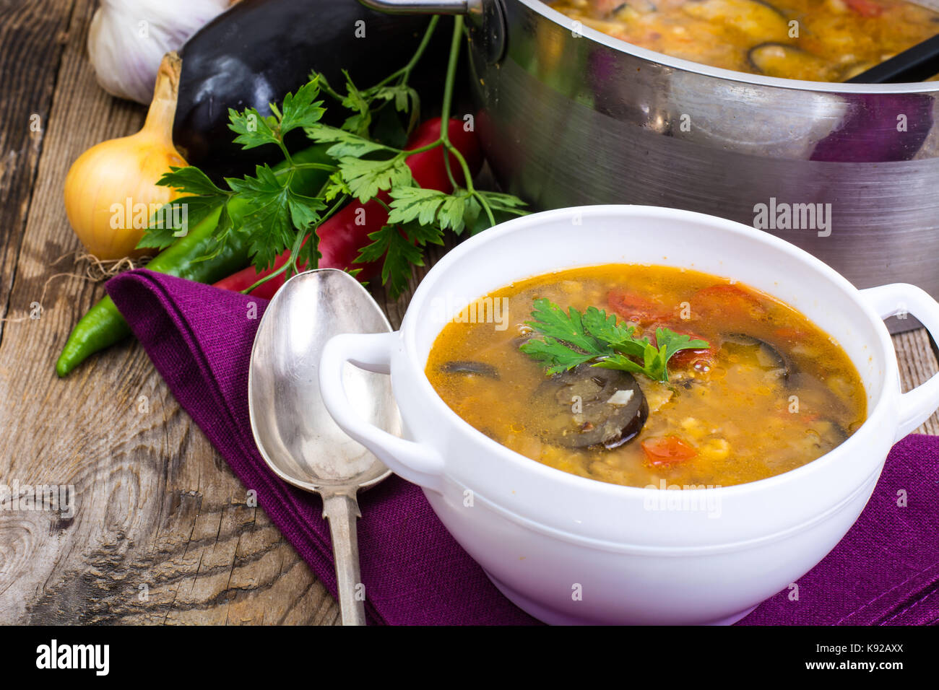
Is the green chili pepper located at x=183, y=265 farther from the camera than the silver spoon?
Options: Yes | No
Yes
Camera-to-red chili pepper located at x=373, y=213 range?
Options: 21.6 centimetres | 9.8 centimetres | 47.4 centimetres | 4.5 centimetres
47.4 centimetres
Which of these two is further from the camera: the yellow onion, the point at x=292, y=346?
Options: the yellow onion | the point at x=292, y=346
the yellow onion
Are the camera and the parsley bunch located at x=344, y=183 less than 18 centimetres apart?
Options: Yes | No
No
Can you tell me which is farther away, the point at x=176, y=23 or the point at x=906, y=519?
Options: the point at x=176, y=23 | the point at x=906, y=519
the point at x=176, y=23
